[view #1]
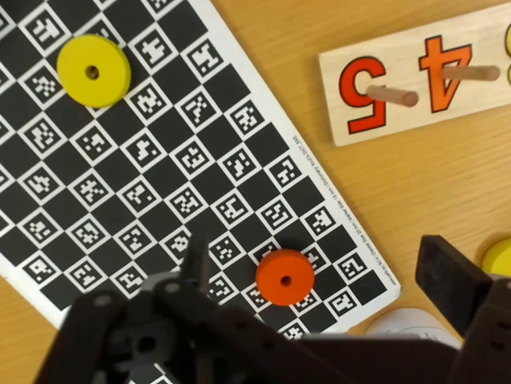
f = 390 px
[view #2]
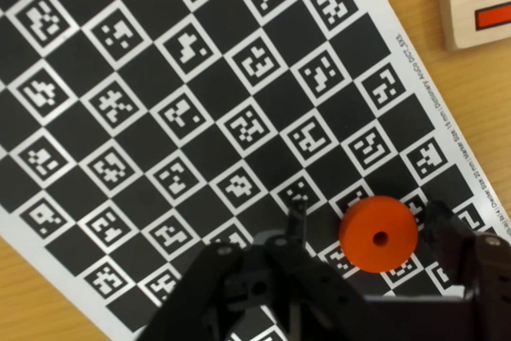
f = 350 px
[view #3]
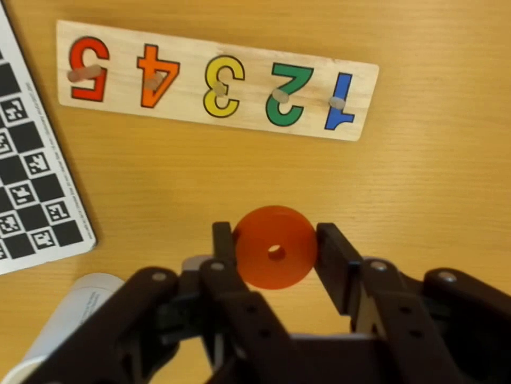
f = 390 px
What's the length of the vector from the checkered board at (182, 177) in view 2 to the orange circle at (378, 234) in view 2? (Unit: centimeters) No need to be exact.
9cm
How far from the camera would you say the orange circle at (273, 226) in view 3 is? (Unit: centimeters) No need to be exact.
16cm
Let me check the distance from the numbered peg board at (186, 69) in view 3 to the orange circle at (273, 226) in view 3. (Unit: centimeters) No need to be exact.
15cm
